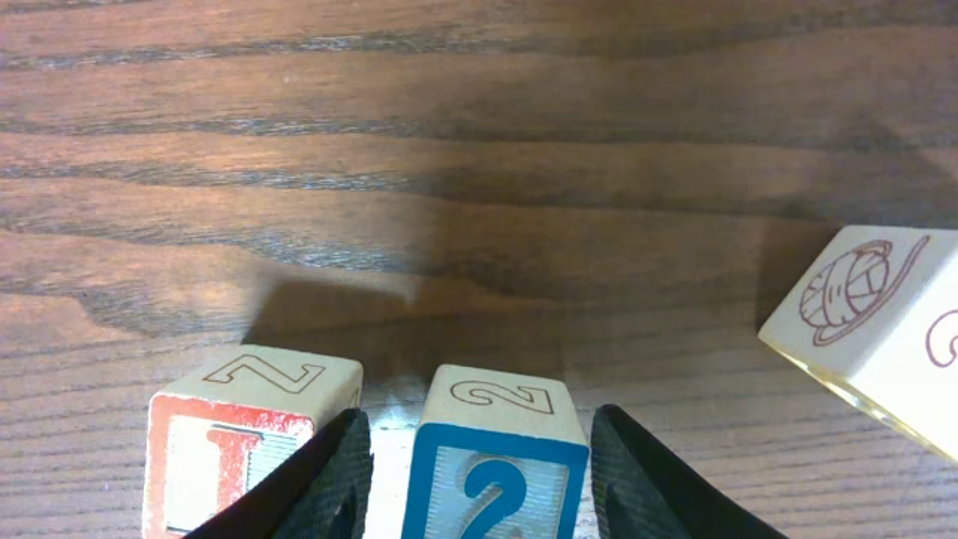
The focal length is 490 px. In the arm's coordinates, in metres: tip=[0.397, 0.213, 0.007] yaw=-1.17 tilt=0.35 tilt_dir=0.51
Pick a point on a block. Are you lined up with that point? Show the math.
Block: at (500, 449)
Spot straight below the gripper: (473, 445)
Gap right in the image ≈ 0.005 m
Gap up in the image ≈ 0.005 m
Image right, in the arm's axes = (cos(yaw), sin(yaw)) = (cos(-1.17), sin(-1.17)) = (0.390, -0.921)
Image up, in the arm's axes = (-sin(yaw), cos(yaw)) = (0.921, 0.390)
Move = gap right × image right + gap up × image up = 0.005 × (0.390, -0.921) + 0.005 × (0.921, 0.390) = (0.007, -0.003) m
Target = tip + move = (0.397, 0.213) + (0.007, -0.003) = (0.404, 0.210) m
Length of the move = √(0.007² + (-0.003)²) = 0.008 m
Lined up (within 0.02 m)? 0.008 < 0.02, so yes
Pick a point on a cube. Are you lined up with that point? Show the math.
Cube: at (862, 324)
Spot straight below the gripper: (473, 445)
Gap right in the image ≈ 0.066 m
Gap up in the image ≈ 0.026 m
Image right, in the arm's axes = (cos(yaw), sin(yaw)) = (cos(-1.17), sin(-1.17)) = (0.390, -0.921)
Image up, in the arm's axes = (-sin(yaw), cos(yaw)) = (0.921, 0.390)
Move = gap right × image right + gap up × image up = 0.066 × (0.390, -0.921) + 0.026 × (0.921, 0.390) = (0.050, -0.051) m
Target = tip + move = (0.397, 0.213) + (0.050, -0.051) = (0.447, 0.162) m
Length of the move = √(0.050² + (-0.051)²) = 0.071 m
Lined up (within 0.02 m)? 0.071 ≥ 0.02, so no
